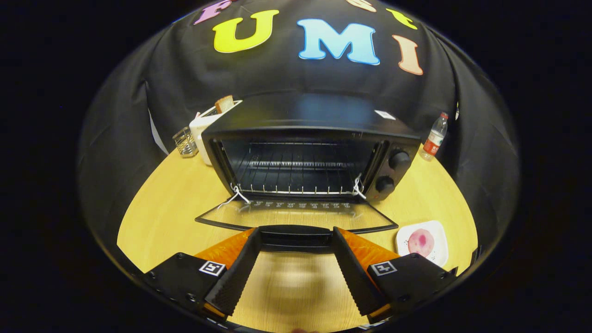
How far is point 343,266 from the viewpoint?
89 mm

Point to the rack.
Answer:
[296, 177]

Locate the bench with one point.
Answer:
(167, 208)

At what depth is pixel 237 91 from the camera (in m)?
0.504

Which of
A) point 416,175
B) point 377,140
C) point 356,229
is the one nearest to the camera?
point 377,140

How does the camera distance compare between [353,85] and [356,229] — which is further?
[353,85]

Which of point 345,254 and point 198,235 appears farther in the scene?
point 198,235

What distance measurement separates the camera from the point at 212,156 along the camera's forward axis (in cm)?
19.9

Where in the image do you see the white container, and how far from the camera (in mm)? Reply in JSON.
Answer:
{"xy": [197, 129], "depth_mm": 285}

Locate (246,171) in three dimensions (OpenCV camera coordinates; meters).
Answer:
(-0.113, 0.007, 0.302)

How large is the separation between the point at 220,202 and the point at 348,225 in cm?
27.3

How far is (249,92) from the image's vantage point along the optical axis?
0.513m

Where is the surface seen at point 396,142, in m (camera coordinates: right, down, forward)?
(0.137, -0.043, 0.176)

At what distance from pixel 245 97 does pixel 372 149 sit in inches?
21.92

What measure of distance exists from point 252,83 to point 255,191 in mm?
507

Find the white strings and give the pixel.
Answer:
[237,193]

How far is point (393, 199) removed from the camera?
0.296 m

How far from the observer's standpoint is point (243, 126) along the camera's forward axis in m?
0.172

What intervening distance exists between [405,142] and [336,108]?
0.130 metres

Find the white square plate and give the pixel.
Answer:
(437,232)

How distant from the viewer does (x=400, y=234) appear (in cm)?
21.5

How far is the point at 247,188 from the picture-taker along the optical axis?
0.902 ft

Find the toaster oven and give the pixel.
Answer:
(305, 157)
